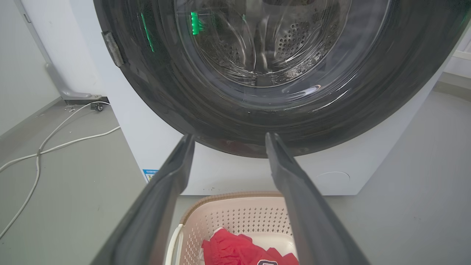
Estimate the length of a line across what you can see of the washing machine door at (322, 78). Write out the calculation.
Real size ≈ 46.2 cm
Opposite edges: (127, 78), (429, 78)
Size in the image = 429 − 127 = 302 px
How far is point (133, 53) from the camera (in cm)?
25.4
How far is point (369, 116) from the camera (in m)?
0.306
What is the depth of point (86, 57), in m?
0.847
